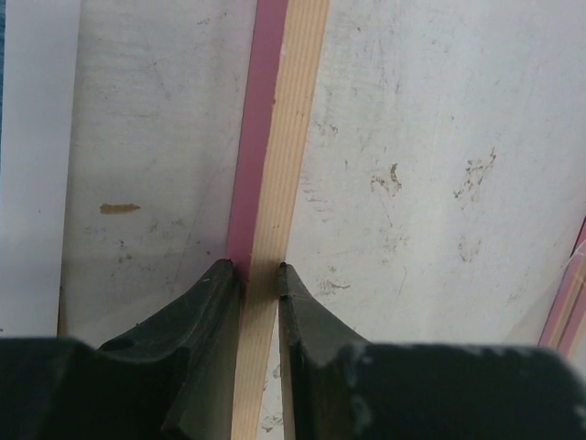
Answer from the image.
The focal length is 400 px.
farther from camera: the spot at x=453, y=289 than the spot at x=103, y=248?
yes
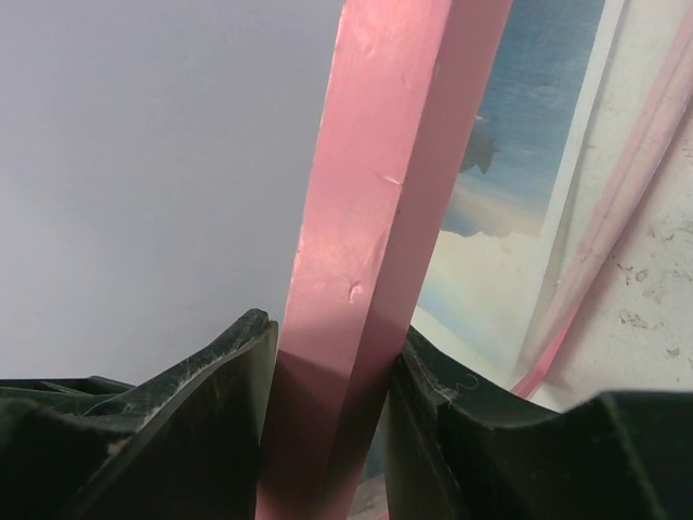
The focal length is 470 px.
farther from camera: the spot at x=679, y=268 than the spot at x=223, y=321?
no
